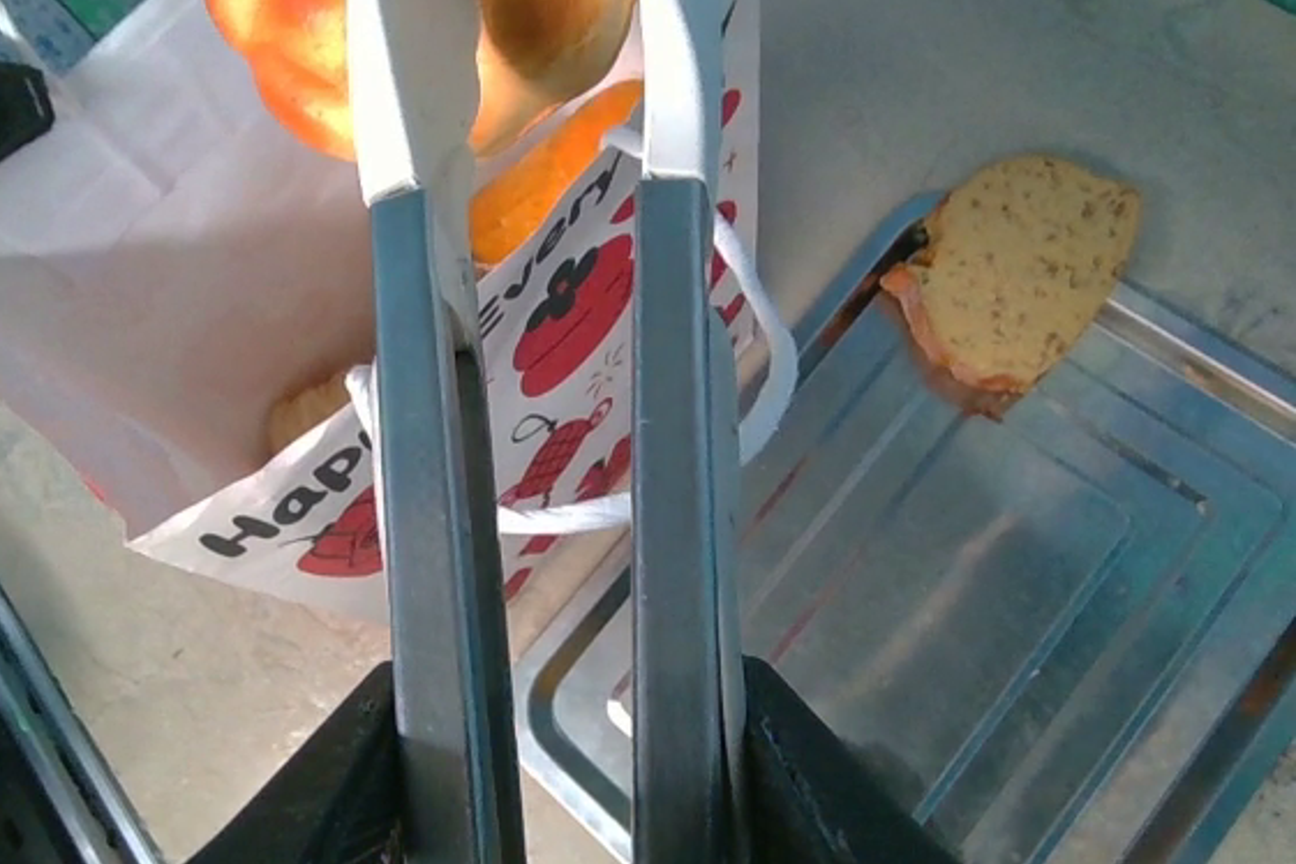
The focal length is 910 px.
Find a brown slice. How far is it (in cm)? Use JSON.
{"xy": [1022, 262], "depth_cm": 41.4}
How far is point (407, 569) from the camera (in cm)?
8.5
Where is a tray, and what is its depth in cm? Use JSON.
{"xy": [1031, 608], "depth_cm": 39.9}
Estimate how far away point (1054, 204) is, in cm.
41.6
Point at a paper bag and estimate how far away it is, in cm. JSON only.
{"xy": [158, 269], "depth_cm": 29.8}
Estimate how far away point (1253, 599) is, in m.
0.384
